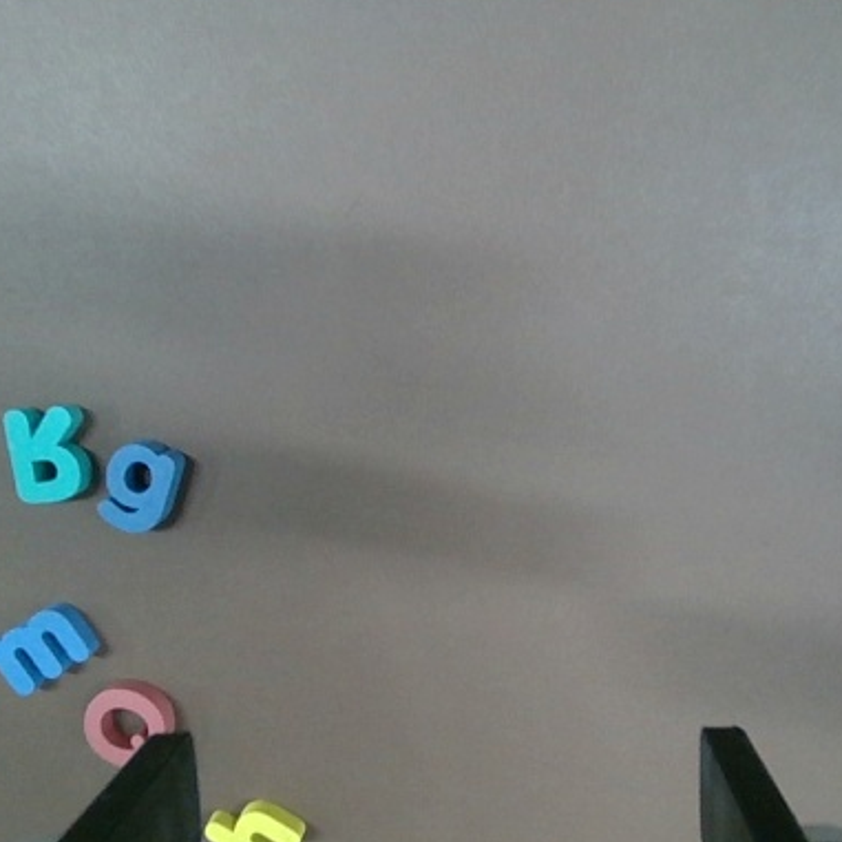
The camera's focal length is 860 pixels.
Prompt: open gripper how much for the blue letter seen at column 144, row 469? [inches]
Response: 1.0

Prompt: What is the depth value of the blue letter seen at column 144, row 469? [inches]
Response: 12.0

